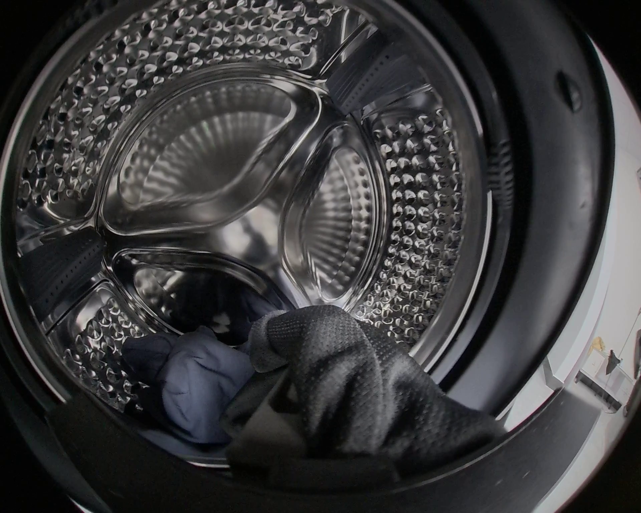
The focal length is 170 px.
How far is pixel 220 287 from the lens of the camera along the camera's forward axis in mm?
302

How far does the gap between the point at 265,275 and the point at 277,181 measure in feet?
0.470

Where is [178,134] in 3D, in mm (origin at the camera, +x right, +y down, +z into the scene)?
(-188, -160, 158)

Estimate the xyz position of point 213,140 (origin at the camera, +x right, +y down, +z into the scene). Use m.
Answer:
(-0.140, -0.151, 0.180)

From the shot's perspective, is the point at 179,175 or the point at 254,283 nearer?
the point at 179,175

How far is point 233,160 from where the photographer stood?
0.196 meters

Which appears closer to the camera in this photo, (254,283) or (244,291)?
(254,283)

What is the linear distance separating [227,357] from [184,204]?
0.684ft

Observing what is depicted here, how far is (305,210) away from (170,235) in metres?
0.202

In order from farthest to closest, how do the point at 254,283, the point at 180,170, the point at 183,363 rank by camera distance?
the point at 254,283 → the point at 180,170 → the point at 183,363

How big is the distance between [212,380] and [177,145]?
295mm

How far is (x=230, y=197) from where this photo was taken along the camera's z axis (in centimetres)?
20.6

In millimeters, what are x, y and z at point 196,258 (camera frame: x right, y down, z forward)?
(-181, 5, 220)

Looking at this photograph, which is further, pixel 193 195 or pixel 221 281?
pixel 221 281

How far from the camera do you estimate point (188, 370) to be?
143 millimetres

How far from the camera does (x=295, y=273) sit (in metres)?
0.286

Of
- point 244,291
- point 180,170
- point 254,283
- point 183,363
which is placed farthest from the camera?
point 244,291

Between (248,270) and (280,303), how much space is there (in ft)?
0.288

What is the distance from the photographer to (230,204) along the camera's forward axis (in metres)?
0.207

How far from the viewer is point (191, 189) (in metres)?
0.188

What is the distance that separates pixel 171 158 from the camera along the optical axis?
0.549 ft

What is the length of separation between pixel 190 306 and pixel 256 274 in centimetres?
16.0

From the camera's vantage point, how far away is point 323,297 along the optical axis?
0.339 metres
